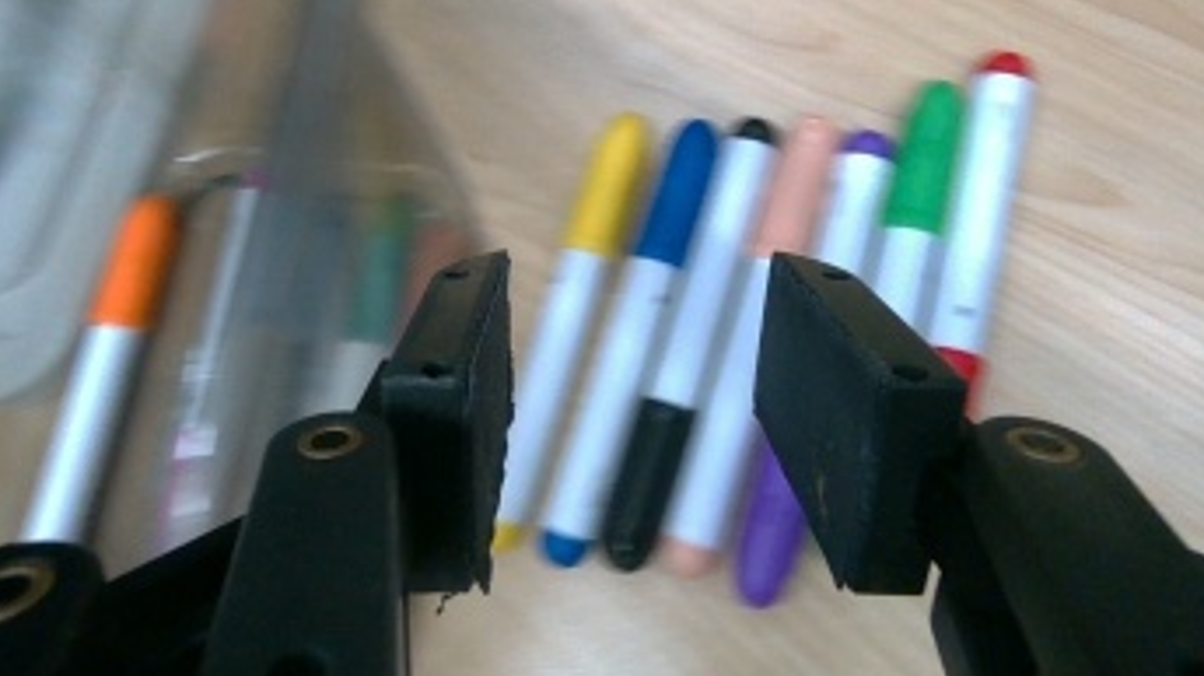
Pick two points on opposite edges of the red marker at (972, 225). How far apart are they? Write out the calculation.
True span ≈ 1.4 cm
Edges: (950, 221), (1005, 231)
Span in pixels = √((1005 − 950)² + (231 − 221)²) = 56 px
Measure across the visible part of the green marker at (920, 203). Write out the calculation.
True span ≈ 1.5 cm
Edges: (890, 199), (945, 208)
Span in pixels = √((945 − 890)² + (208 − 199)²) = 56 px
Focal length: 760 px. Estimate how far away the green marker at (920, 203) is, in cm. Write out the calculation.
Depth = focal length × true span / span in pixels = 760 × 1.5 / 56 = 20.4 cm
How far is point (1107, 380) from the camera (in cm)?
20.1
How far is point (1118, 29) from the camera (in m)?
0.223
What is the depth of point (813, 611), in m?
0.203
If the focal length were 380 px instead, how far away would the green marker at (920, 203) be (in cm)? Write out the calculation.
Depth = focal length × true span / span in pixels = 380 × 1.5 / 56 = 10.2 cm
